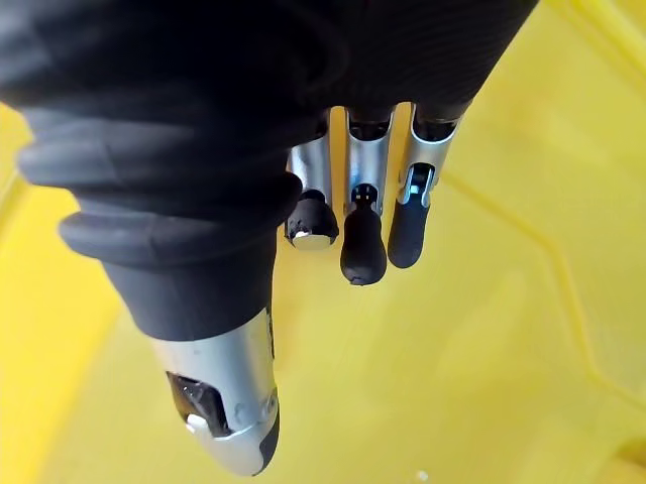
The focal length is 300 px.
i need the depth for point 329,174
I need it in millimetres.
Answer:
Close to 113 millimeters.
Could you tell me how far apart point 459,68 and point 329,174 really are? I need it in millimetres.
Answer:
Looks like 56 millimeters.
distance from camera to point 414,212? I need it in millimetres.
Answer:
I'd say 122 millimeters.
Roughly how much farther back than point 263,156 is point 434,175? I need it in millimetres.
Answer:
Point 434,175 sits 66 millimeters further back.
